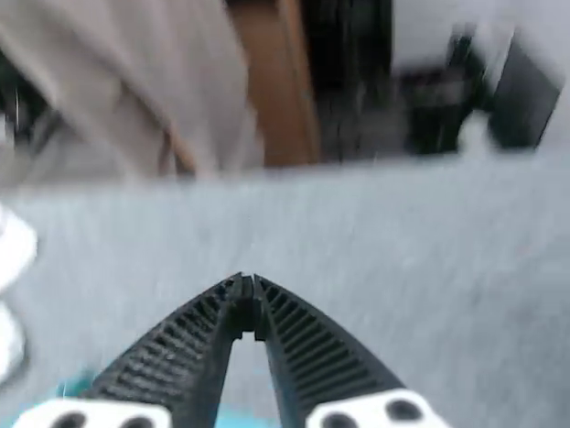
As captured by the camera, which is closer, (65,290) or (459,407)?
(459,407)

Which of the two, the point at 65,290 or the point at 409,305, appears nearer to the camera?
the point at 409,305

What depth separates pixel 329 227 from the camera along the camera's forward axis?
34.0 centimetres

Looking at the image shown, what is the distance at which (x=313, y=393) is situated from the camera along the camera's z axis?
86mm

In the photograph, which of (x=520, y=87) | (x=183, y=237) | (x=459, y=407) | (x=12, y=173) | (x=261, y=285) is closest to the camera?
(x=261, y=285)

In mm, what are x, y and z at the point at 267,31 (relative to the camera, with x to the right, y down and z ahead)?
(-35, -366, 832)

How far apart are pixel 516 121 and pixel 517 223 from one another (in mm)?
558

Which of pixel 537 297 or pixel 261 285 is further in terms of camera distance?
pixel 537 297

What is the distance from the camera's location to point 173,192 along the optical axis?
41.9cm

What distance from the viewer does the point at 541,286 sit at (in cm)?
27.1

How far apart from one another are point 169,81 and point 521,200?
0.518m

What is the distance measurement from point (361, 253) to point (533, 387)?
0.438 feet

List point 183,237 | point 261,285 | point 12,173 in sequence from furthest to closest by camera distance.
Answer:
point 12,173 → point 183,237 → point 261,285

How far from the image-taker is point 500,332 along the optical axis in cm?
26.5

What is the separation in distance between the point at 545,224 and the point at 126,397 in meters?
0.296

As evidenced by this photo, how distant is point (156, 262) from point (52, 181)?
4.164 feet

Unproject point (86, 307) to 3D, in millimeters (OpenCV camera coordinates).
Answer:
(-182, 85, 380)

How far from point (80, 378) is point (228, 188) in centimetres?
20.4

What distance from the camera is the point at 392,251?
312mm

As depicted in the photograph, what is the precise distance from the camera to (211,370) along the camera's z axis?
3.88 inches

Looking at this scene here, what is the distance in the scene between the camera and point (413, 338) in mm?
280

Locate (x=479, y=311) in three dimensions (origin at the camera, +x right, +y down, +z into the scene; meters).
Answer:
(0.127, 0.063, 0.275)

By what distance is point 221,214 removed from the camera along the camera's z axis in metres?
0.385
